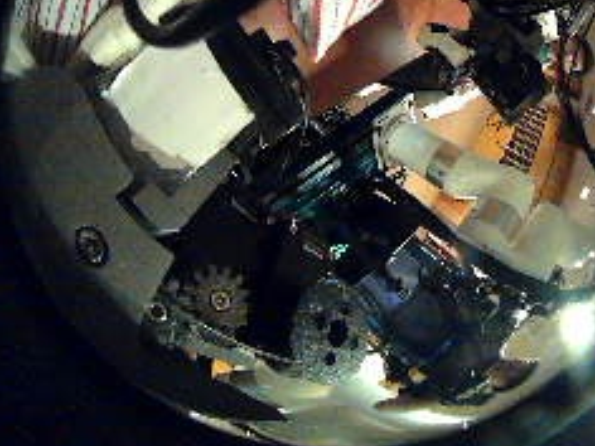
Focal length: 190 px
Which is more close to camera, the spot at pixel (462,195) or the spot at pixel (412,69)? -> The spot at pixel (462,195)
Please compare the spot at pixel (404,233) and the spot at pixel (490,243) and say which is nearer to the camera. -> The spot at pixel (490,243)
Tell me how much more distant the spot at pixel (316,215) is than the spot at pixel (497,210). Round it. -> 26 centimetres
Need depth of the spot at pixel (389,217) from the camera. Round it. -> 45 centimetres
